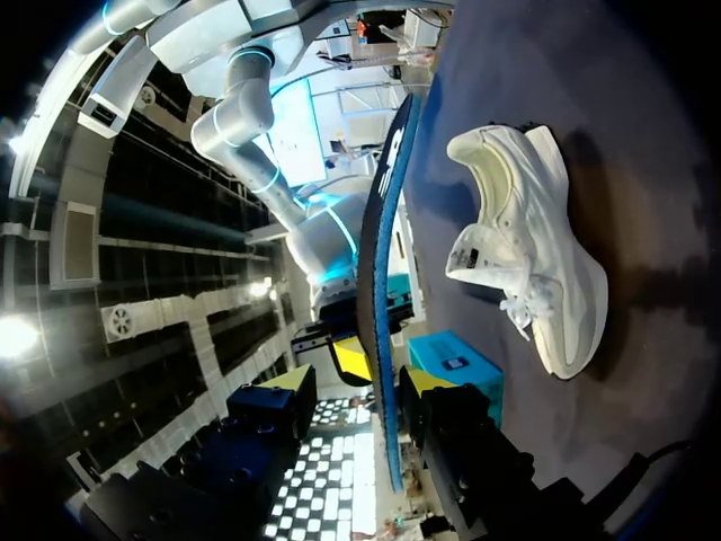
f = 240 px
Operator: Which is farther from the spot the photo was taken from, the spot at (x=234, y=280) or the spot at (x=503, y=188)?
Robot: The spot at (x=234, y=280).
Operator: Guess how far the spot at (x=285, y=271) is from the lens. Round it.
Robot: About 24 ft.
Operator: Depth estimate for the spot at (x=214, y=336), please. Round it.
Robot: About 15 ft.
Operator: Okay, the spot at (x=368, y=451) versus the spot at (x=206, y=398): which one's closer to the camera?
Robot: The spot at (x=206, y=398).
